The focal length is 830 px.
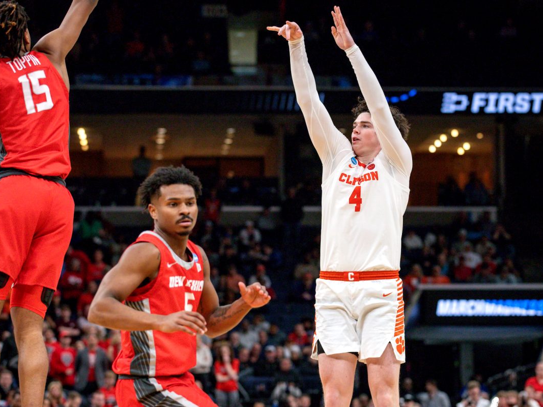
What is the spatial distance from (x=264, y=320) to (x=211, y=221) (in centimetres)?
441

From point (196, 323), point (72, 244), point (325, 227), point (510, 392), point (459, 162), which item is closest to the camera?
point (196, 323)

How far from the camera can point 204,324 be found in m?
4.25

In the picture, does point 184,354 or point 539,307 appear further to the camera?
point 539,307

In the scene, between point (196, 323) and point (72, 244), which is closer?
point (196, 323)

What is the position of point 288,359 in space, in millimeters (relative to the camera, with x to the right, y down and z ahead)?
(360, 3257, 17184)

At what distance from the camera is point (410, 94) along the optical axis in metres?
23.3

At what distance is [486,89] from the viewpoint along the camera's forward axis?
23530 millimetres

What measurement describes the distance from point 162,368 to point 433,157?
3014 cm

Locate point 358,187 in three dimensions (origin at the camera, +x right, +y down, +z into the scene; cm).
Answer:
(63, -11, 594)

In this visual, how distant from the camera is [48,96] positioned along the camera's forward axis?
17.1ft

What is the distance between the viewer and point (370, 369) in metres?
5.73

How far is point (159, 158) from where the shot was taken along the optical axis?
1325 inches

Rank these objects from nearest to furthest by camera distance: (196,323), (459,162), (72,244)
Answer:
(196,323), (72,244), (459,162)

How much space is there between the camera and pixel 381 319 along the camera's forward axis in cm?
578

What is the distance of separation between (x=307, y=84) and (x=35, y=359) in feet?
9.04

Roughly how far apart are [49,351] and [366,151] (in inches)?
451

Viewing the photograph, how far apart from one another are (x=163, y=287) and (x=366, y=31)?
22506 mm

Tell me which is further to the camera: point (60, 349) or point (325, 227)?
point (60, 349)

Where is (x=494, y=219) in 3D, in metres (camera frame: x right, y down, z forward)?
(7.26, 0.52, 26.81)

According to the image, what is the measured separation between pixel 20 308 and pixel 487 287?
1899 cm

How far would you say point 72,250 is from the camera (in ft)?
70.2

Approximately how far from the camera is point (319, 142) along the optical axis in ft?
20.4
